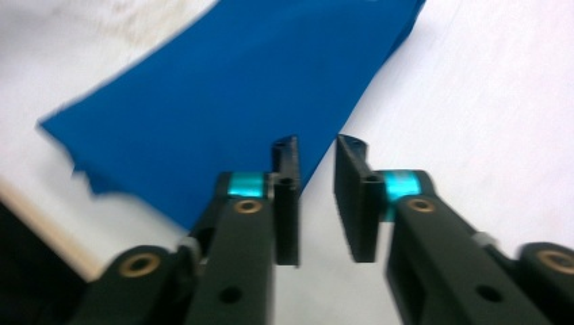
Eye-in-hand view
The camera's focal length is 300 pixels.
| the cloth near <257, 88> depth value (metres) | 0.201 |
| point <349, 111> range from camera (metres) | 0.184 |
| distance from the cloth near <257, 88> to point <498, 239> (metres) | 0.161 |
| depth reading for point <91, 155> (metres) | 0.172 |
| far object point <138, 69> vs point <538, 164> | point <138, 69> |
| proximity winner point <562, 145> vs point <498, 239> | point <498, 239> |
